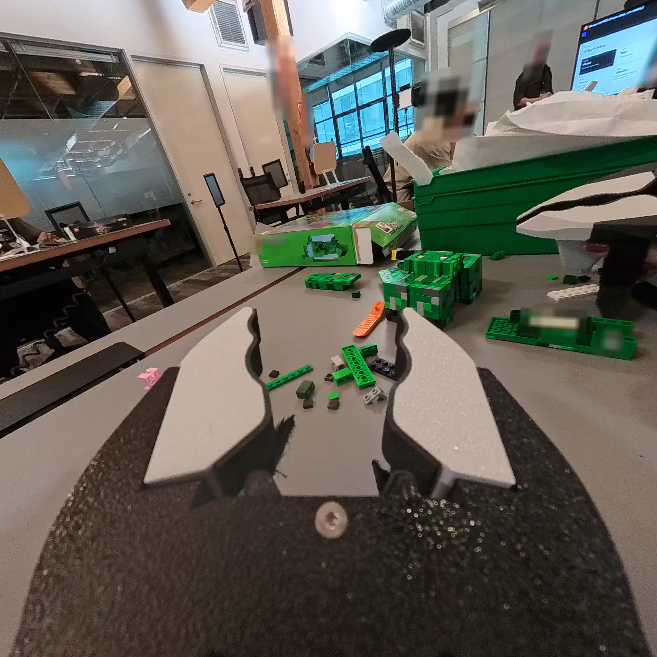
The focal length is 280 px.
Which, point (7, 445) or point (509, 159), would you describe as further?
point (509, 159)

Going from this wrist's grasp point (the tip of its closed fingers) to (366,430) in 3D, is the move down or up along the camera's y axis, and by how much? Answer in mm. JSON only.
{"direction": "down", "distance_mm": 84}

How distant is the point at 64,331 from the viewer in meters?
2.514

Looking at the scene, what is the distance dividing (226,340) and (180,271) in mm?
4355

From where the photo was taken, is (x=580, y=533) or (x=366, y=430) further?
(x=366, y=430)

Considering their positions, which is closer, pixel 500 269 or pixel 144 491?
pixel 144 491

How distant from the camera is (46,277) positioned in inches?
46.46

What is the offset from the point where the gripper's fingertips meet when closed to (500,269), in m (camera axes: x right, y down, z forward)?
(0.243, -0.075, 0.247)

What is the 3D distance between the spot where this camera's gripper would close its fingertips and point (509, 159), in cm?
38.3

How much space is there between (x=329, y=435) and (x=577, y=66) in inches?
237.12

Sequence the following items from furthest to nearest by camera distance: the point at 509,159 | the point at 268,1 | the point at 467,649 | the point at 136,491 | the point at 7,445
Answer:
the point at 268,1, the point at 509,159, the point at 7,445, the point at 136,491, the point at 467,649

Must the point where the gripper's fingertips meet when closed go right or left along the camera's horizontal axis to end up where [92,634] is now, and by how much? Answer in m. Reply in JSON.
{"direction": "left", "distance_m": 0.033}

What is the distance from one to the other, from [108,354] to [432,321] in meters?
0.455

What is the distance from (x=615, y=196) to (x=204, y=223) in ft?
14.483

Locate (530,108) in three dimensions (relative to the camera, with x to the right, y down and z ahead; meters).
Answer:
(0.218, -0.237, 0.298)

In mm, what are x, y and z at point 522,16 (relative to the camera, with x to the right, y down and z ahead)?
(3259, -5248, 4643)

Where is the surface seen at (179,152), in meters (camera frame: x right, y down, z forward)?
(-1.911, -2.267, 3.542)

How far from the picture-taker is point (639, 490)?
13.6 centimetres

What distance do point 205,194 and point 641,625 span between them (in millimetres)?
4653

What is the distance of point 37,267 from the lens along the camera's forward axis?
123.0 cm

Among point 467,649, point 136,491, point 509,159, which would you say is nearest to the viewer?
point 467,649

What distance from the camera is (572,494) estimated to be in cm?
5.7

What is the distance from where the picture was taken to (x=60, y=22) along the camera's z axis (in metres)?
2.549

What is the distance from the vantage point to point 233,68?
3828 mm

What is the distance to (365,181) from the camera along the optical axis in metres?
2.921

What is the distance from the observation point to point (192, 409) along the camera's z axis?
0.246ft

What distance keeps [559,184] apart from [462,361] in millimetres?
402
